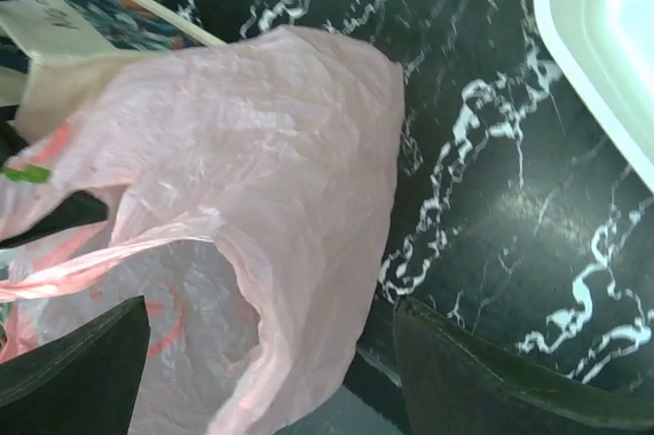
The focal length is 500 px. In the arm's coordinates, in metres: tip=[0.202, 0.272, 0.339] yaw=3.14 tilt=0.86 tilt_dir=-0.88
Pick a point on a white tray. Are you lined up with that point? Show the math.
White tray: at (638, 88)
Spot straight below the gripper: (505, 183)
Offset right in the image ~ 0.079 m
Offset up in the image ~ 0.072 m
Image right, in the arm's axes = (cos(yaw), sin(yaw)) = (cos(3.14), sin(3.14)) = (-1.000, 0.002)
Image up, in the arm's axes = (-sin(yaw), cos(yaw)) = (-0.002, -1.000)
Move = offset right * image right + offset up * image up = 0.079 * (-1.000, 0.002) + 0.072 * (-0.002, -1.000) = (-0.079, -0.072) m
New position = tip + move = (0.202, 0.272) + (-0.079, -0.072) = (0.123, 0.200) m
Distance to move = sqrt((-0.079)**2 + (-0.072)**2) = 0.107 m
Lined up (within 0.02 m)? 0.107 >= 0.02, so no
